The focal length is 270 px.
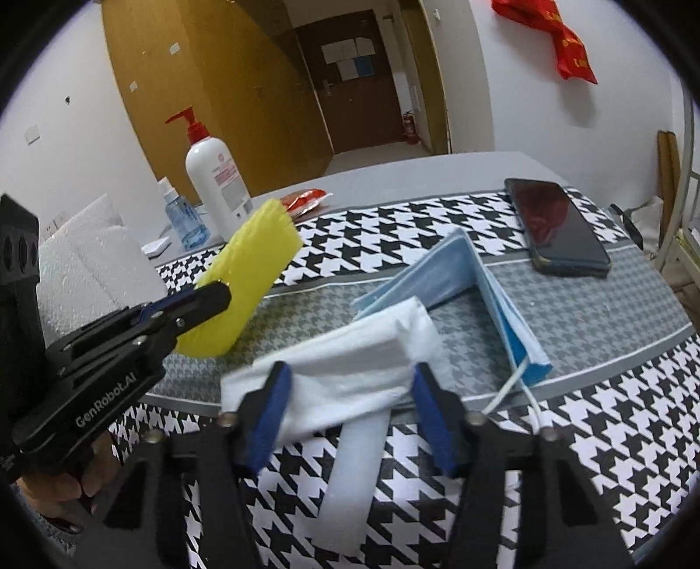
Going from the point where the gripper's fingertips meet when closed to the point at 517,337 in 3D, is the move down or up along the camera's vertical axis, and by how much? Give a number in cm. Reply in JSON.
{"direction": "up", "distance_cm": 1.8}

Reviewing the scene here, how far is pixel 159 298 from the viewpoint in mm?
273

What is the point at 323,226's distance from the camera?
29.6 centimetres

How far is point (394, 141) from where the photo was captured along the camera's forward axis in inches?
127.76

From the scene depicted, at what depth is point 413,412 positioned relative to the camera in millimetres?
130

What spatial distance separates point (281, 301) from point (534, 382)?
196 millimetres

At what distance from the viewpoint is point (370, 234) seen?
0.855 feet

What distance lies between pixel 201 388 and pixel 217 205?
0.751 feet

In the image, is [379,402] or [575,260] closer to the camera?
[379,402]

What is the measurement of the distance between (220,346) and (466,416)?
0.496 feet

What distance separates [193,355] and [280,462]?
0.272ft

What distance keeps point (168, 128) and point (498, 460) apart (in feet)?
5.69

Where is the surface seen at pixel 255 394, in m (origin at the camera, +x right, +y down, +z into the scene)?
(-0.036, 0.037, 0.093)

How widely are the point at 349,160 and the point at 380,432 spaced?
3.44 m

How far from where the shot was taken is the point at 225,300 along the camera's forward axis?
0.481 ft

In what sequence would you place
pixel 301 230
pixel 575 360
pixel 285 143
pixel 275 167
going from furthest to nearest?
pixel 285 143 > pixel 275 167 > pixel 301 230 > pixel 575 360

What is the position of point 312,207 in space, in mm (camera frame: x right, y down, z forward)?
(-47, -112, 315)

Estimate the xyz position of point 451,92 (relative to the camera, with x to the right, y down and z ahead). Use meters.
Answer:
(0.637, -1.299, 1.231)

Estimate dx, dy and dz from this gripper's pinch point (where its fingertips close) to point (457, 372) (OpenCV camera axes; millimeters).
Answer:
(59, 5, 10)

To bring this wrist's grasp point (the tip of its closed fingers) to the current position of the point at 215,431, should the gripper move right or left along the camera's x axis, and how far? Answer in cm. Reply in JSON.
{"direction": "left", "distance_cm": 4.3}

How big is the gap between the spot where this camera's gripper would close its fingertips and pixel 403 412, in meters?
0.04

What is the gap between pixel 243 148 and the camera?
1.29 m

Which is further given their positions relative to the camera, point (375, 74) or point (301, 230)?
point (375, 74)

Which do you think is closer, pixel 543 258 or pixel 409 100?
pixel 543 258

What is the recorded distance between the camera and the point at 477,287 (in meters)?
0.18

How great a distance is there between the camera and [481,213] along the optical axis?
24.3 cm

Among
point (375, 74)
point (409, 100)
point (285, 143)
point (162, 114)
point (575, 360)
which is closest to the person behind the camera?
point (575, 360)
